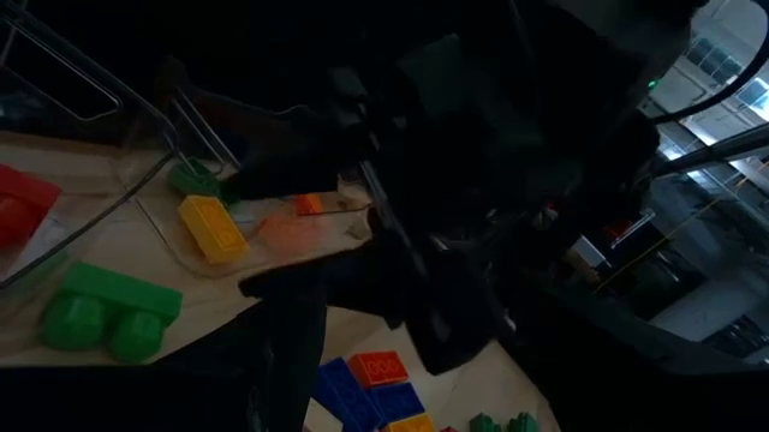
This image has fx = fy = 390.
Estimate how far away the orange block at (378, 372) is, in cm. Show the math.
Actual size ≈ 3.3 cm
Edge pixels: (374, 352), (381, 385)
Apparent size = sqrt((381 - 374)^2 + (385 - 352)^2) = 34 px
Depth = focal length * actual size / apparent size = 390 * 3.3 / 34 = 37.9 cm
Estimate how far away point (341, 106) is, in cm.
22.9
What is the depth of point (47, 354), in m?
0.216
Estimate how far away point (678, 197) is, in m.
3.451
